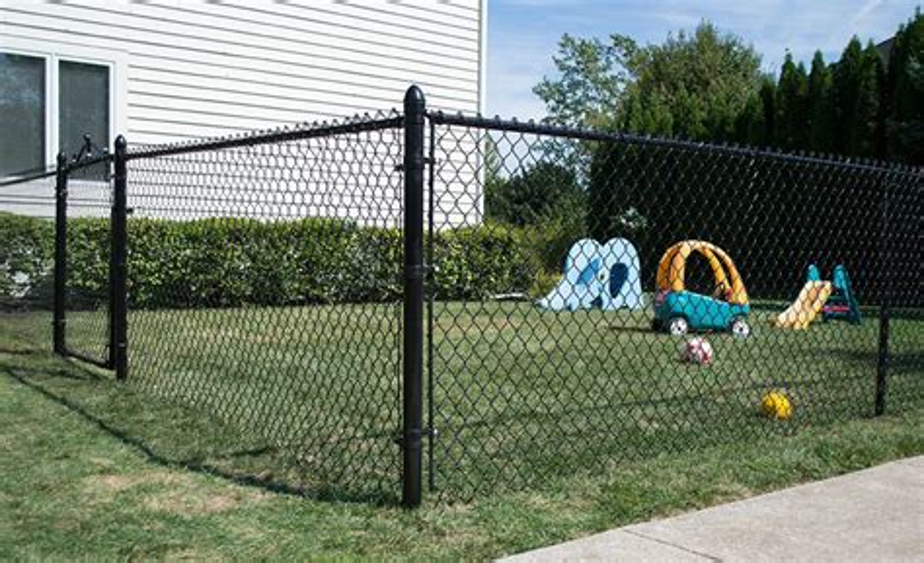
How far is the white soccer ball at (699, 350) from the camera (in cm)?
725.4
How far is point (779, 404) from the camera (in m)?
5.195
